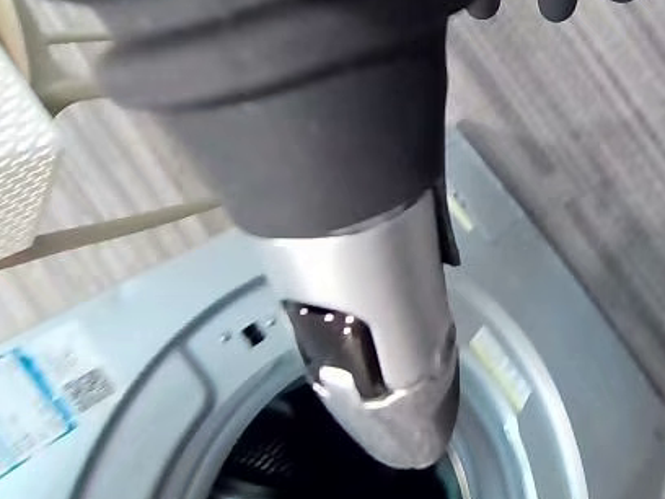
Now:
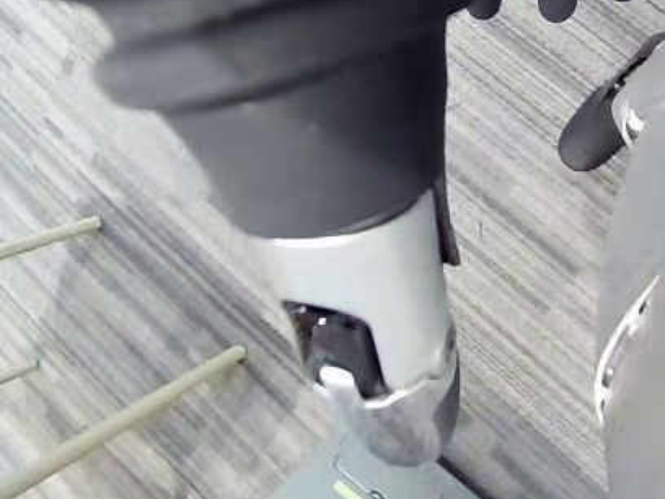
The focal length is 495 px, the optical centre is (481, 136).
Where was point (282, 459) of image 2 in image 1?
hidden
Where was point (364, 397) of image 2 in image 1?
on the gripper
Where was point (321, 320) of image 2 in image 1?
on the gripper
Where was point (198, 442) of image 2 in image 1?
hidden
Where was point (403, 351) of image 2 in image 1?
on the gripper
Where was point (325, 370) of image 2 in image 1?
on the gripper
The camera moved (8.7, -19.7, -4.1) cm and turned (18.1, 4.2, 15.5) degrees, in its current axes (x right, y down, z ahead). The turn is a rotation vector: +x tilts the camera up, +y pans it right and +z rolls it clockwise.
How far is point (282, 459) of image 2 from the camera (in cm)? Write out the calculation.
Match in image 1: hidden, so can't triangulate
Depth ≈ 84.6 cm
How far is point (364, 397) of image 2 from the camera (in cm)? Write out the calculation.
Match in image 1: it moves with the camera, so can't triangulate
Depth ≈ 6.5 cm
